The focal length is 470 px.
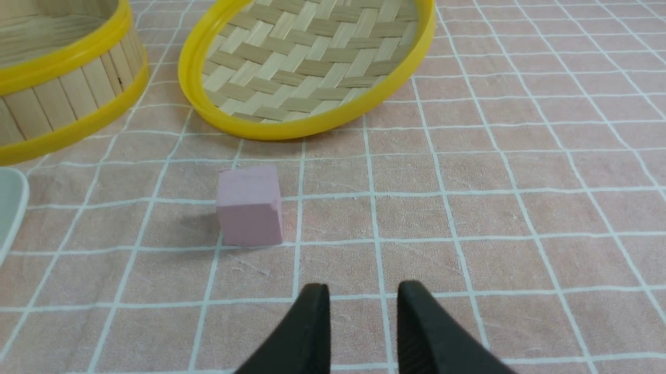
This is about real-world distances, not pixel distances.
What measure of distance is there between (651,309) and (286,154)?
0.25 metres

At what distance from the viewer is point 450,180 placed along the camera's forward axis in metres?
0.33

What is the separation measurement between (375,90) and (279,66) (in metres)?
0.12

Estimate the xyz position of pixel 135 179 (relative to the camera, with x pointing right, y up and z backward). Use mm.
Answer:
(-146, 11, -332)

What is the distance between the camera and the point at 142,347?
0.24 metres

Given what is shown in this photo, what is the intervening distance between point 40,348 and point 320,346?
0.702ft

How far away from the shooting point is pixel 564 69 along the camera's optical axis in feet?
1.44

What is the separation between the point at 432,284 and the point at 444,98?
0.654 ft

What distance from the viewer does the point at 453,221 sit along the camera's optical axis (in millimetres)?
297

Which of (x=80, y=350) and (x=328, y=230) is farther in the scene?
(x=328, y=230)

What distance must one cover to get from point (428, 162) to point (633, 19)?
35.5cm

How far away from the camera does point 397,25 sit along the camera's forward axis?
0.40m

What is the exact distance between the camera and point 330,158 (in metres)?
0.35

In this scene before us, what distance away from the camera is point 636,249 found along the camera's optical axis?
27.8 cm

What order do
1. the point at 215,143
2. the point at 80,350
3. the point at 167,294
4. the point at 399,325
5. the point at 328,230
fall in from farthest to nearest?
the point at 215,143
the point at 328,230
the point at 167,294
the point at 80,350
the point at 399,325

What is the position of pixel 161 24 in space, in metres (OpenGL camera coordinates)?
(-0.204, 0.193, -0.533)

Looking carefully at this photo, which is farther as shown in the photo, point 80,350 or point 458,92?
point 458,92

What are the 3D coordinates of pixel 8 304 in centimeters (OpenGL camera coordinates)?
(-18.4, -6.0, -25.9)

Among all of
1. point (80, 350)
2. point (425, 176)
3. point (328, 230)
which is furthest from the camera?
point (425, 176)

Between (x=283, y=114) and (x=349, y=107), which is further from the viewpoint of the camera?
(x=283, y=114)

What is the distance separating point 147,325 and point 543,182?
0.861ft

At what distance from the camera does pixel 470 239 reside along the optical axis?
28.6cm

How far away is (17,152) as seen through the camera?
0.35m
